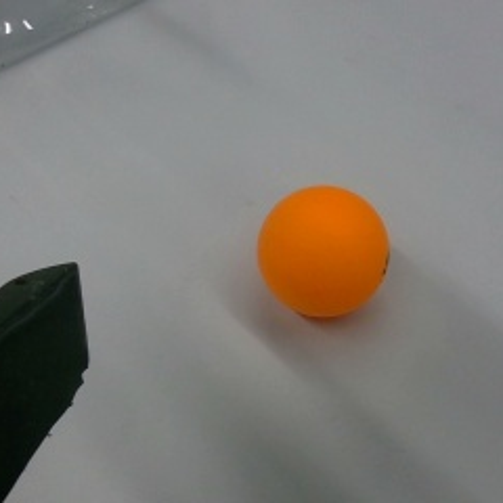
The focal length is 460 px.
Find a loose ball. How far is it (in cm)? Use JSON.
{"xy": [323, 252], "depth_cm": 12.3}
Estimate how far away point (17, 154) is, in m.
0.186
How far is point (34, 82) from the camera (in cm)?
20.8
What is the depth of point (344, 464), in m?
0.127
